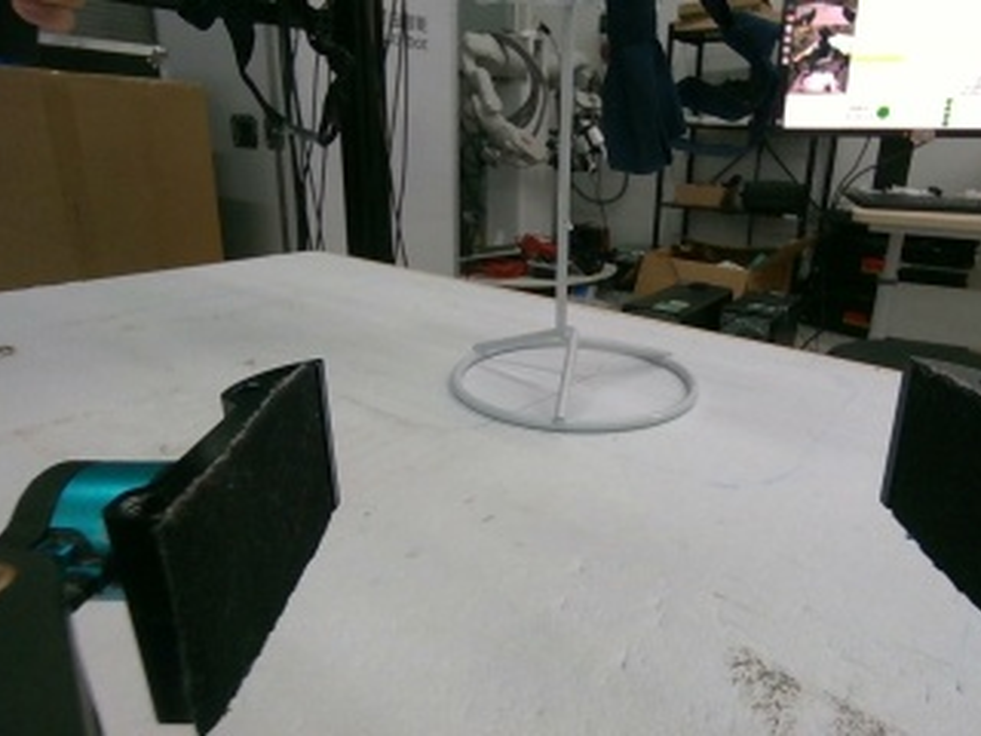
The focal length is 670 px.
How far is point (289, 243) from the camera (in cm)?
231.0
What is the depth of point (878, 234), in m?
2.54
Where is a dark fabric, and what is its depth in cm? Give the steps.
Position in the image: (642, 99)
Endpoints: (605, 87), (672, 87)
Span in pixels = 672 - 605 = 67 px
Real span ≈ 2.7 cm
Distance = focal length * real span / span in pixels = 670 * 2.7 / 67 = 27.0 cm
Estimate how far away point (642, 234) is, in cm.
353.3
